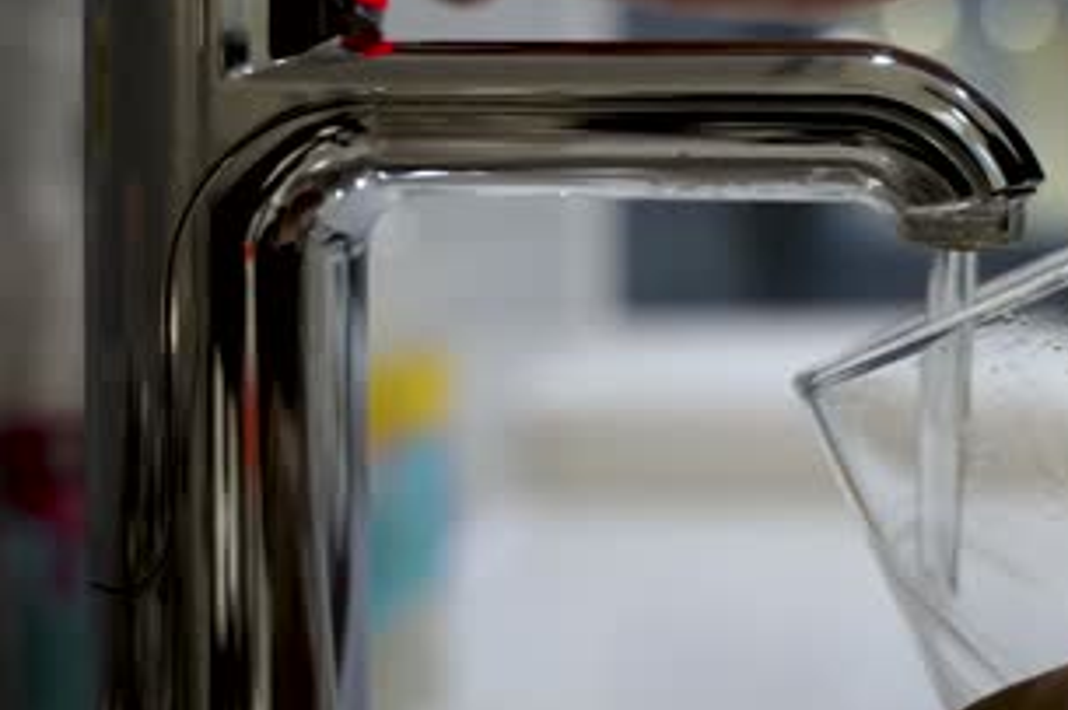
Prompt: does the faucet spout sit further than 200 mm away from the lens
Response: yes

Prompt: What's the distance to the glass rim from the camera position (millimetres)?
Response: 452

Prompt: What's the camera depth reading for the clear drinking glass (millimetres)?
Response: 466

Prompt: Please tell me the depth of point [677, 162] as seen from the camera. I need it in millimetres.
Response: 447

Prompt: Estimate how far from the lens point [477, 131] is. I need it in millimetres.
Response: 447

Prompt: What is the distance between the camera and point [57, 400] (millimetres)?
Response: 604

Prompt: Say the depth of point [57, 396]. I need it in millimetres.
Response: 605

